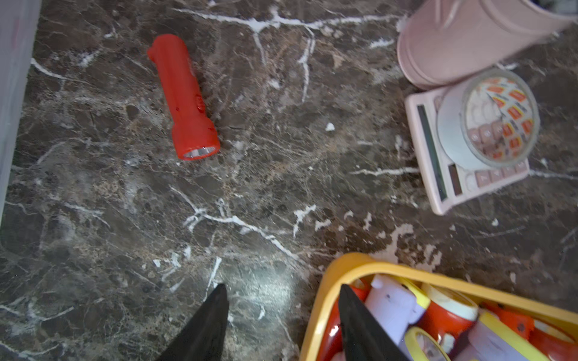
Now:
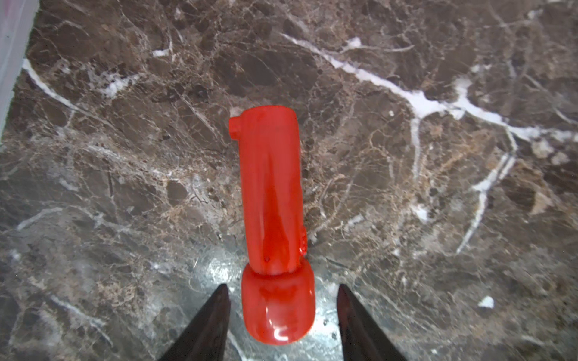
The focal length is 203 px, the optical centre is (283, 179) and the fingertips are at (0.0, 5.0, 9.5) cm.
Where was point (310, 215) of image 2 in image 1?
[213, 103]
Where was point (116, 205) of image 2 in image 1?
[97, 130]
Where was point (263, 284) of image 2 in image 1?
[180, 125]
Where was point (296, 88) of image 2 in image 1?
[187, 34]
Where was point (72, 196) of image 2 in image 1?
[70, 132]
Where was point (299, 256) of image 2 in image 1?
[198, 109]
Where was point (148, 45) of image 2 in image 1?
[101, 33]
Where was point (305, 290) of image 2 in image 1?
[206, 126]
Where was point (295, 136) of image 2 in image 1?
[182, 47]
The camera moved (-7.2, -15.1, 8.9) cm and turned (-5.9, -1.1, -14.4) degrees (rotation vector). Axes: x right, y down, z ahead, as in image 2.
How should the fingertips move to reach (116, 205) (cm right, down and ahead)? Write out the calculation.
Match in image 1: (97, 130)
Lens distortion: small
With the camera's turn undone = (97, 130) rotated by (5.9, 1.1, 14.4) degrees = (117, 62)
Shift in y = 62 - 205 = -143 px
Pixels from centre = 62 - 179 = -117 px
Depth = (focal length * move down - pixels from centre * move ahead) / shift = (203 * (-15.1) - (-117) * 8.9) / (-143) = (-3065.3 - (-1041.3)) / (-143) = -2024 / (-143) = 14.2 cm
Right of the camera = (x - centre x) * depth / focal length = (116 - 283) * 14.2 / 203 = -11.7 cm
Down from the camera = (y - centre y) * depth / focal length = (205 - 179) * 14.2 / 203 = 1.8 cm
From the fingertips = (right, down, depth) - fingertips = (-11.7, 1.8, 14.2) - (0.0, 5.0, 9.5) = (-11.7, -3.2, 4.7) cm
Between the fingers? no
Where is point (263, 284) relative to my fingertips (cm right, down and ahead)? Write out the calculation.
Match in image 1: (180, 125)
Lens distortion: small
With the camera's turn undone = (180, 125) rotated by (5.9, 1.1, 14.4) degrees = (201, 78)
Shift in y = 78 - 284 = -206 px
Pixels from centre = 78 - 179 = -101 px
Depth = (focal length * move down - pixels from centre * move ahead) / shift = (203 * (-15.1) - (-101) * 8.9) / (-206) = (-3065.3 - (-898.9)) / (-206) = -2166.4 / (-206) = 10.5 cm
Right of the camera: about -1.0 cm
Down from the camera: about 5.1 cm
From the fingertips = (right, down, depth) - fingertips = (-1.0, 5.1, 10.5) - (0.0, 5.0, 9.5) = (-1.0, 0.1, 1.0) cm
Between the fingers? maybe
